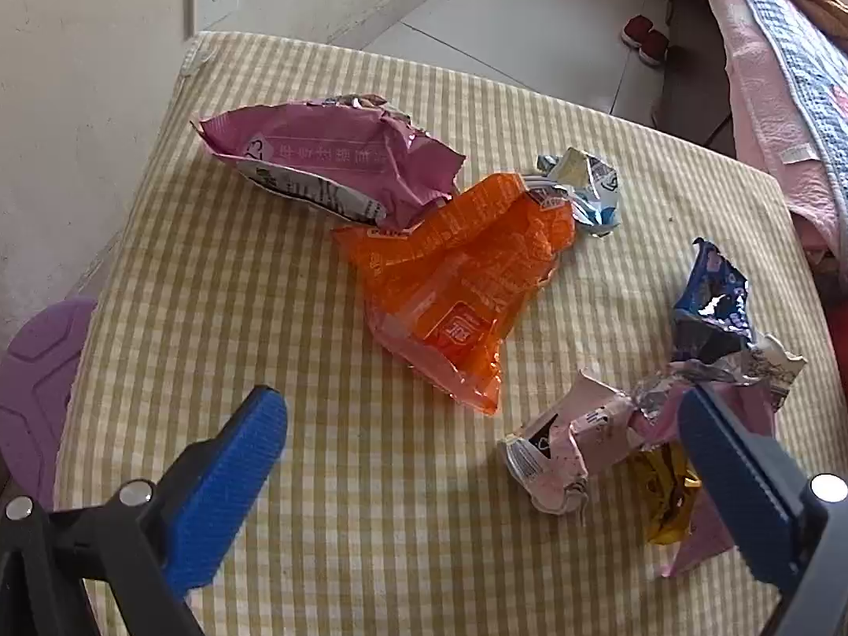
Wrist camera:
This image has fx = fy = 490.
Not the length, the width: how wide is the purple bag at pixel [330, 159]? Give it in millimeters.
56 millimeters

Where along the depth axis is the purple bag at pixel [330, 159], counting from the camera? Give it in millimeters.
227 millimeters

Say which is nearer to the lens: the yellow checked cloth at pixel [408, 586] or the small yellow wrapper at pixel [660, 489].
the yellow checked cloth

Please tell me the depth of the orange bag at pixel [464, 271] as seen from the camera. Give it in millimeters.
234 millimeters

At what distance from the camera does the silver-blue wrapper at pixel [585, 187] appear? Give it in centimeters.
28.5 centimeters

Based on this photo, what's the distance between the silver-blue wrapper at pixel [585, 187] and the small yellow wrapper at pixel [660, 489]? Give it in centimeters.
18.0 centimeters

